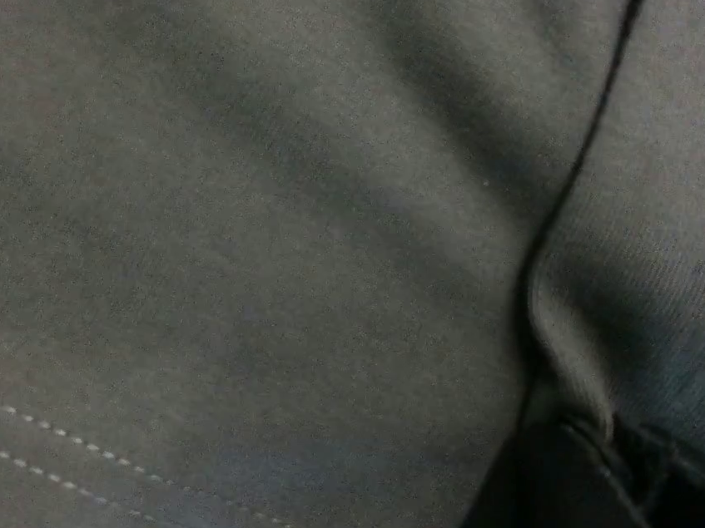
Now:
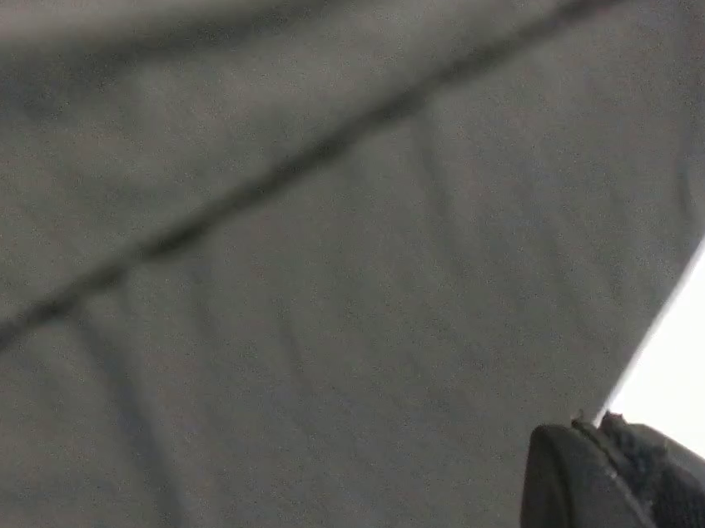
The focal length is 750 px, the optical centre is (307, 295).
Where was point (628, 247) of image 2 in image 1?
out of view
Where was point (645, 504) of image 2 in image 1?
on the gripper
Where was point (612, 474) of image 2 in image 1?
on the gripper
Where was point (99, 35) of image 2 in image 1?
out of view
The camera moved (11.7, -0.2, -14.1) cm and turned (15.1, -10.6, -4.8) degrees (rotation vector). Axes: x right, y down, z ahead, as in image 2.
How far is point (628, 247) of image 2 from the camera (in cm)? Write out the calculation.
Match in image 1: out of view, so can't triangulate
Estimated depth ≈ 24.3 cm
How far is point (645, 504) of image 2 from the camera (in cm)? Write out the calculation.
Match in image 1: it moves with the camera, so can't triangulate
Estimated depth ≈ 9.4 cm
